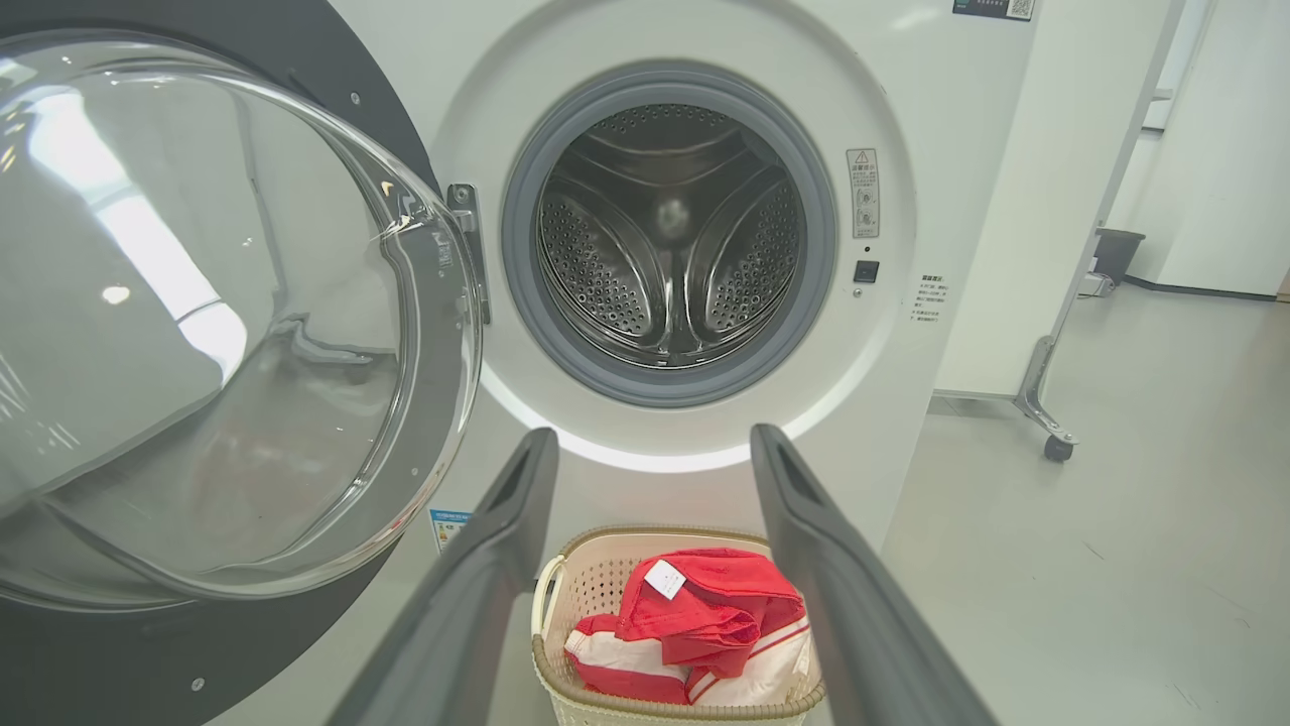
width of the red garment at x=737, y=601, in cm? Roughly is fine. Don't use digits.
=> Eleven centimetres.
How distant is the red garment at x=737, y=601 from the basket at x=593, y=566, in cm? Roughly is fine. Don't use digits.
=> Nineteen centimetres.
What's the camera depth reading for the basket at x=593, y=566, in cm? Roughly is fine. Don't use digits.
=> Fifty-nine centimetres.
